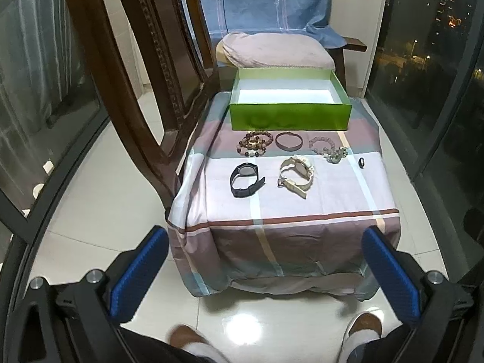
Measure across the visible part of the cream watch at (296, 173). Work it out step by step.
Real size ≈ 6.4 cm
Endpoints: (289, 190), (304, 157)
Apparent size = √((304 - 289)² + (190 - 157)²) = 36 px
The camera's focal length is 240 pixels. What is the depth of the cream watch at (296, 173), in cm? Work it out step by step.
Distance from the camera = focal length · real size / apparent size = 240 · 6.4 / 36 = 42.7 cm
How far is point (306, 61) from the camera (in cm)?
67.9
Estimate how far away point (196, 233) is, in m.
0.37
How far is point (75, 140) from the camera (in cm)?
96.3
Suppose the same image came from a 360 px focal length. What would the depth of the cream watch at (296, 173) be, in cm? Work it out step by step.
Distance from the camera = focal length · real size / apparent size = 360 · 6.4 / 36 = 64.0 cm
